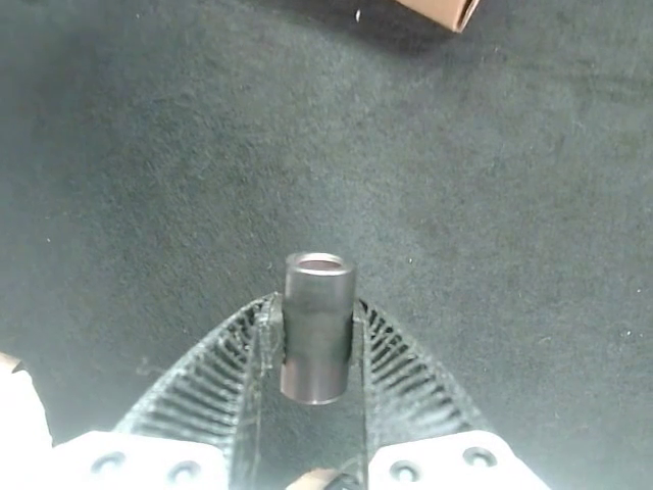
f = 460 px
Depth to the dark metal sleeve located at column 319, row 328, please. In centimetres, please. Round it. ~12 centimetres.
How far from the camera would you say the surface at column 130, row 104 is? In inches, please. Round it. ~10 inches.
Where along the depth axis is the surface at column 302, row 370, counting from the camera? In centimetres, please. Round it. ~12 centimetres.
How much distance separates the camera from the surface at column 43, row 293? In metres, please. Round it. ~0.25 metres.
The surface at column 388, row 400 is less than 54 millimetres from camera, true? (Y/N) N.
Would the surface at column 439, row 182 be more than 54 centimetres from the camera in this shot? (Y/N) N.
